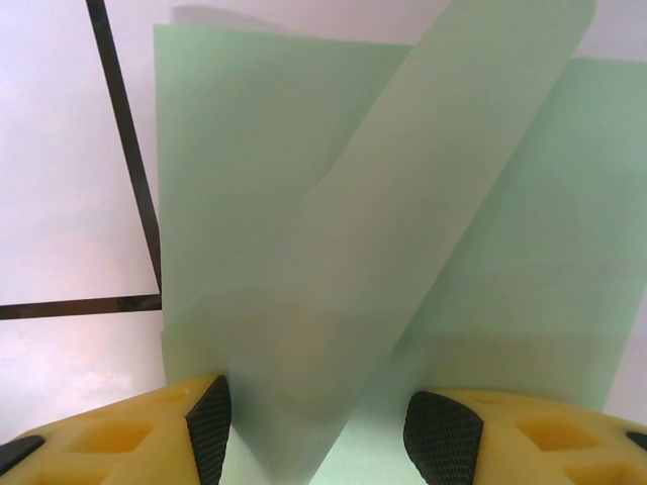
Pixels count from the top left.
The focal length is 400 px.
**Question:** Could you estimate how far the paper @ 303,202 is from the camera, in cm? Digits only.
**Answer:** 7.0

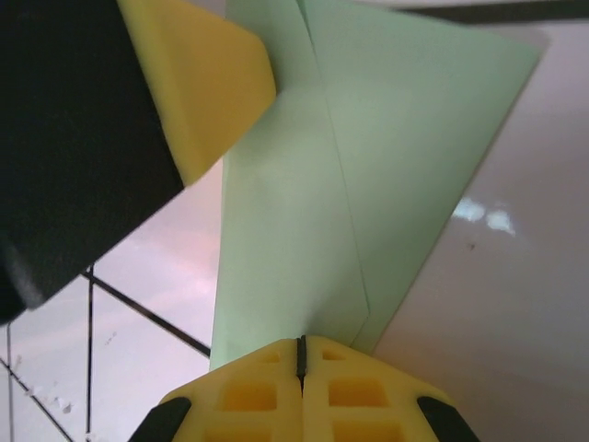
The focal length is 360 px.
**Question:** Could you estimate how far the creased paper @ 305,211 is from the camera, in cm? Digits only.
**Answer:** 9.3

